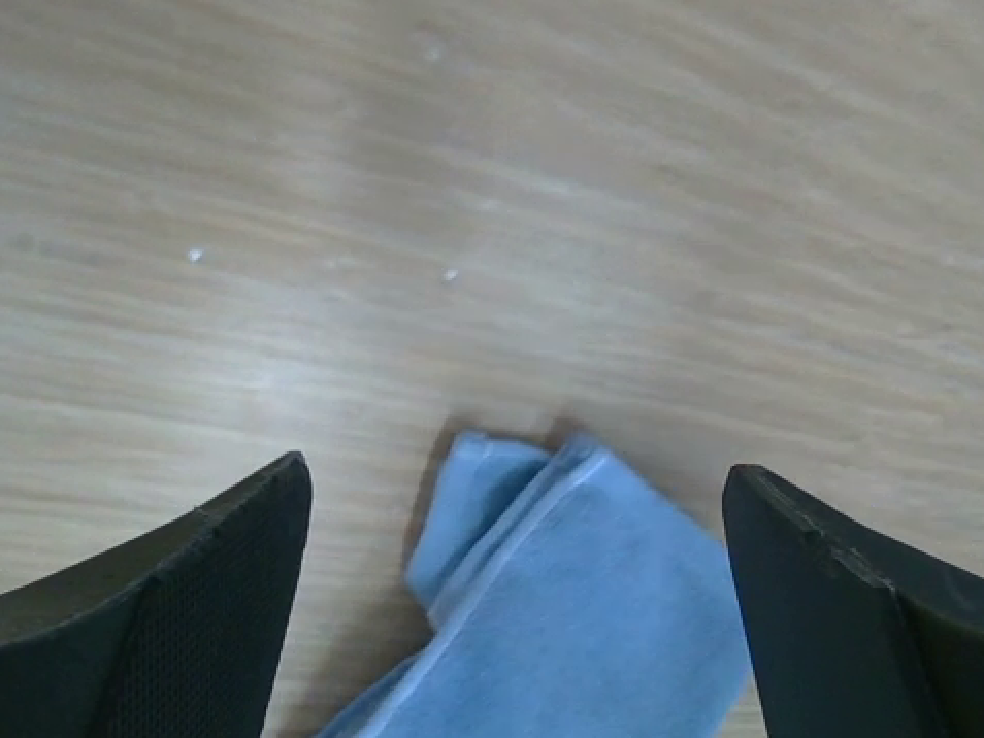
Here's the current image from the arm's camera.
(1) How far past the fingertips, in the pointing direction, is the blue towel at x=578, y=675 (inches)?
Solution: 1.1
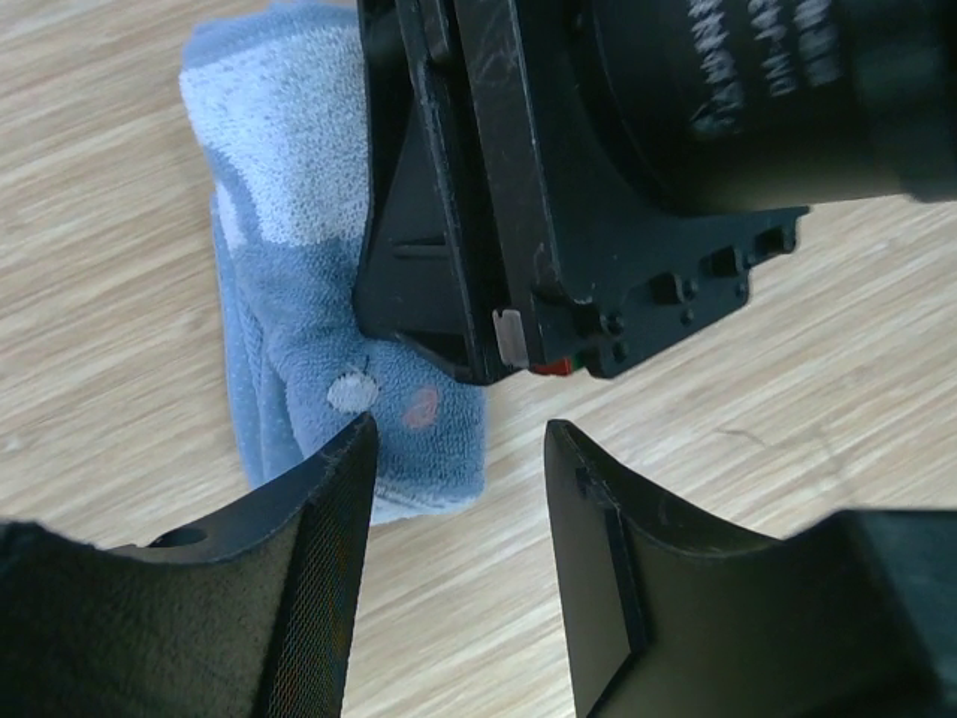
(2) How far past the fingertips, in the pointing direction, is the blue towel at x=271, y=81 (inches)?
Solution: 2.4
